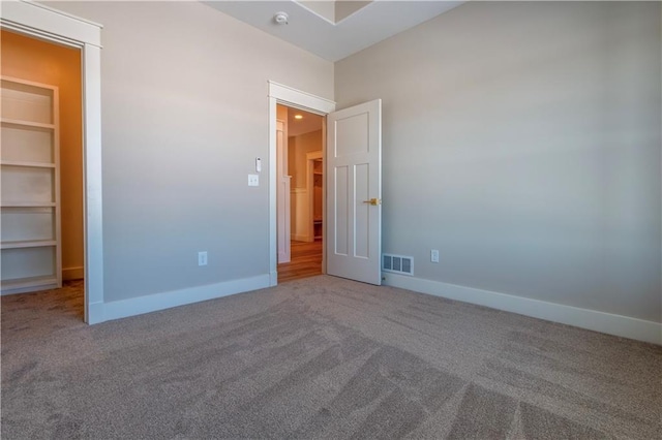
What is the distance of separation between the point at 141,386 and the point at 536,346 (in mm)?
2185

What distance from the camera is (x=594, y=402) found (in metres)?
1.31

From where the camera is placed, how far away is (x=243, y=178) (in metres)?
2.96

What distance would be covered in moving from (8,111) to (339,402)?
4077mm

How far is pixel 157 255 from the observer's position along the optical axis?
245 cm

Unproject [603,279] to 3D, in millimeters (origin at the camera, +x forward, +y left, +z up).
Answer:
(2055, -1874, -409)

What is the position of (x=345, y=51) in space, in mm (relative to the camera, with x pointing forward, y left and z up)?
(3484, -175, 1972)

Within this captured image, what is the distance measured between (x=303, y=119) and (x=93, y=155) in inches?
173

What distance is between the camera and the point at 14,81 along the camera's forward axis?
287 cm

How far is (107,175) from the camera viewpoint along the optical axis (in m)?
2.20

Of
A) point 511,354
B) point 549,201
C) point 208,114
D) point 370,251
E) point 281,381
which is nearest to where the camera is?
point 281,381

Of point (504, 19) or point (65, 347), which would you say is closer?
point (65, 347)

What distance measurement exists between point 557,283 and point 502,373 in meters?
1.12

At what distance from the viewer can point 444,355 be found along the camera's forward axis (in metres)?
1.71

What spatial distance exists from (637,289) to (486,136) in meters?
1.47

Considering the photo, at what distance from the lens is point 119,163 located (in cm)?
224

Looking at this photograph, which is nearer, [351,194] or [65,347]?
[65,347]

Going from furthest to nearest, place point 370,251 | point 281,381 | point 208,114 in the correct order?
point 370,251 > point 208,114 > point 281,381

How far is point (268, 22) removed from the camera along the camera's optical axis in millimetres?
2898

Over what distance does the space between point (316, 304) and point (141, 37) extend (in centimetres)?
256

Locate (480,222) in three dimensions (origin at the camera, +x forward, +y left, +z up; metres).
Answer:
(2.62, -1.31, -0.02)

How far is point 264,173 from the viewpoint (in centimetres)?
310

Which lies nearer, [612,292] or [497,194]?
[612,292]
